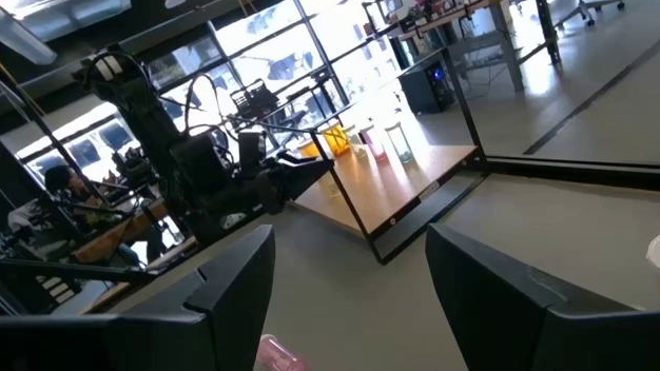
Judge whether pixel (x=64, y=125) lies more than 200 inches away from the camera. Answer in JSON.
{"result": false}

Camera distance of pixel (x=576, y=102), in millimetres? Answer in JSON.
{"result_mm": 2238}

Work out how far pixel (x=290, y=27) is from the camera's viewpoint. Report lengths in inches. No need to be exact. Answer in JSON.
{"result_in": 132}

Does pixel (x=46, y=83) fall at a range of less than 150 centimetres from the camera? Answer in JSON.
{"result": false}

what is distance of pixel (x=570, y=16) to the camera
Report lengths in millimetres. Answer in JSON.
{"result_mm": 3555}

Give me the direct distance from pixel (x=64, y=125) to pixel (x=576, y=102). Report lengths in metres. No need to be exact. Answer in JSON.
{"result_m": 3.95}

